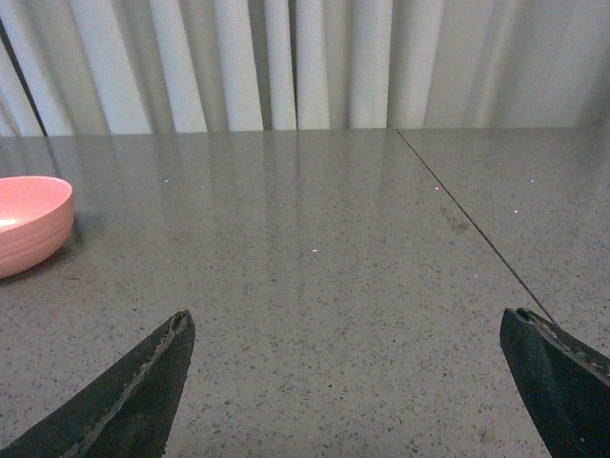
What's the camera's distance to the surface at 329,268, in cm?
33.1 centimetres

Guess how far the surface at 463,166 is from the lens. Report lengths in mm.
544 millimetres

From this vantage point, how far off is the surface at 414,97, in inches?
28.2 inches

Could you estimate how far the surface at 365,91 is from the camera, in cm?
69.8 centimetres

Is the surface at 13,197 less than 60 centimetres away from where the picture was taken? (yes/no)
yes

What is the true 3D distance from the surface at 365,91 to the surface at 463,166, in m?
0.255 metres

